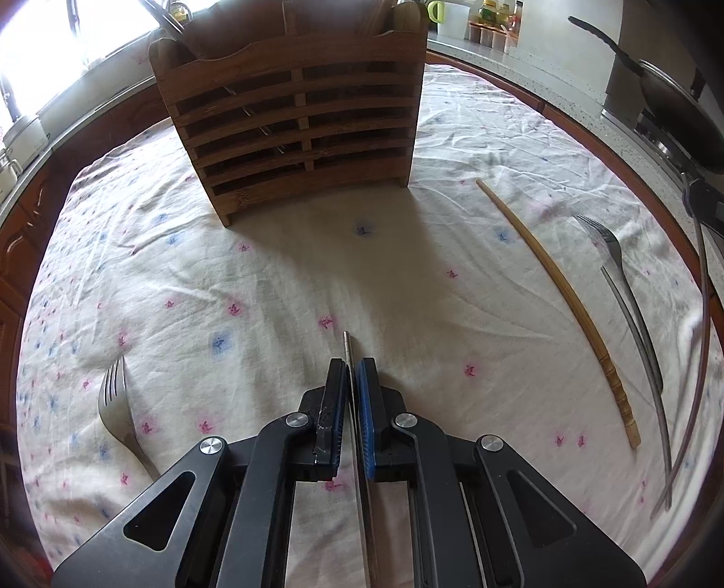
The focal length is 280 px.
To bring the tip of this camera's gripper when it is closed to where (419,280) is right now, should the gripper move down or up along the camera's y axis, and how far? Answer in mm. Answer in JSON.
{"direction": "up", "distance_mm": 44}

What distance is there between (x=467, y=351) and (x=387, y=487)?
0.075 metres

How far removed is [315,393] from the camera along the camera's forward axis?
3.90 inches

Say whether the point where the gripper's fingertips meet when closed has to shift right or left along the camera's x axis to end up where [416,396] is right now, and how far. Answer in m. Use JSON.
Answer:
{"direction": "right", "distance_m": 0.031}

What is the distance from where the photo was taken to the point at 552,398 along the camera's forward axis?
0.111 metres

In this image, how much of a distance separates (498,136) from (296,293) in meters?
0.290

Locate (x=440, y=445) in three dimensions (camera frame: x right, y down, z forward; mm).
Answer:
(26, 41, 67)

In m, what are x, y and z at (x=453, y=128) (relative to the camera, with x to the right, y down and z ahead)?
(0.116, -0.186, 0.252)

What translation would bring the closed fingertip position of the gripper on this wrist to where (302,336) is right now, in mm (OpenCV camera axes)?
(-22, -15, 5)

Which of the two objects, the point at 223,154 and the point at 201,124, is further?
the point at 223,154

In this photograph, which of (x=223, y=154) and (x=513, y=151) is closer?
(x=223, y=154)

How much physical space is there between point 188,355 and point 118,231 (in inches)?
6.56

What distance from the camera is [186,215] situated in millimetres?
187

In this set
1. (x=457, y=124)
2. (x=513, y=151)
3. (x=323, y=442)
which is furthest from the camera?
(x=457, y=124)

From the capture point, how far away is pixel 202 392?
120mm

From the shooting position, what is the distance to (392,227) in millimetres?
171

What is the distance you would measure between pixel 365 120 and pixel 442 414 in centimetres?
16.4

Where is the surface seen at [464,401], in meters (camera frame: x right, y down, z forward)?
(0.054, 0.049, 0.116)

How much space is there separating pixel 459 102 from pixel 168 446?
1.546 feet

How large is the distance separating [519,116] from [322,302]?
0.409m

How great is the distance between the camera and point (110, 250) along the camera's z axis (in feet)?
0.575

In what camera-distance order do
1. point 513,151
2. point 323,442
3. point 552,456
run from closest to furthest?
1. point 323,442
2. point 552,456
3. point 513,151

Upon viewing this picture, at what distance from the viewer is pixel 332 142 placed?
0.503 ft

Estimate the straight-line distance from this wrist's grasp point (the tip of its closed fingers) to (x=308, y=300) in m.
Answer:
0.041

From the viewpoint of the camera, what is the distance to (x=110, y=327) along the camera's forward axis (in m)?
0.138

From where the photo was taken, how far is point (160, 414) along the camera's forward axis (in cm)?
11.2

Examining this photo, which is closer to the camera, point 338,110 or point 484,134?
point 338,110
